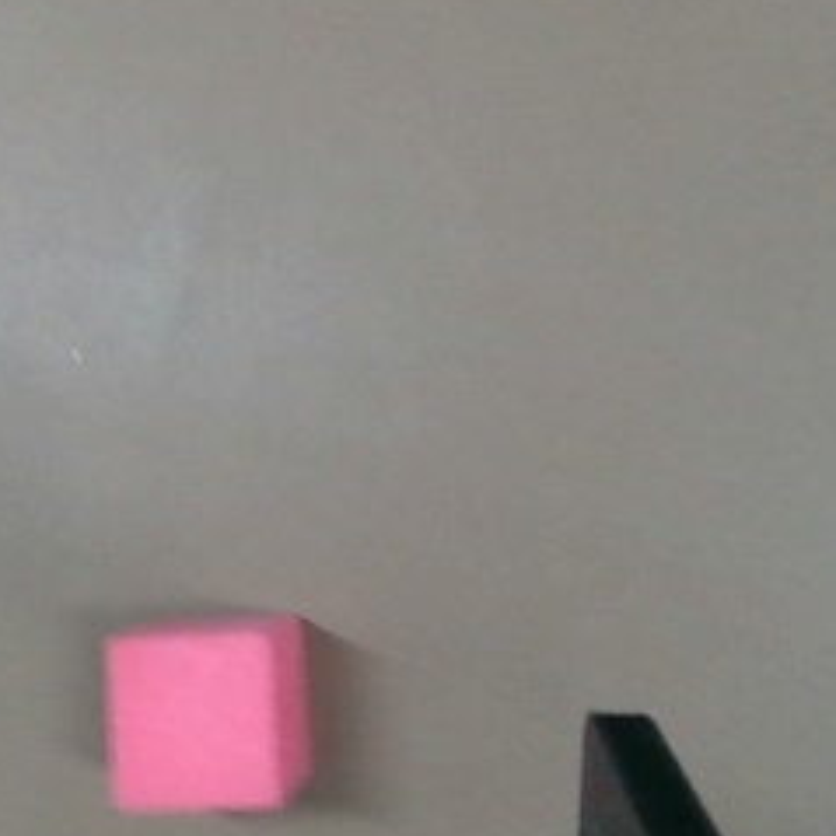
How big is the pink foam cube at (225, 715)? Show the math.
True size ≈ 6.9 cm
Edges: (111, 721), (307, 711)
Size in the image = √((307 - 111)² + (721 - 711)²) = 196 px
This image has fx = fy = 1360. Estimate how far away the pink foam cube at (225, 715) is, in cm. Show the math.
Depth = focal length × true size / size in the image = 1360 × 6.9 / 196 = 47.9 cm
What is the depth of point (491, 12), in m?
0.546
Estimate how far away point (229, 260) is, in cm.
55.5
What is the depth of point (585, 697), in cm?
50.0
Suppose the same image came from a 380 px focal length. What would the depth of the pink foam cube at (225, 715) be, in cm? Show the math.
Depth = focal length × true size / size in the image = 380 × 6.9 / 196 = 13.4 cm
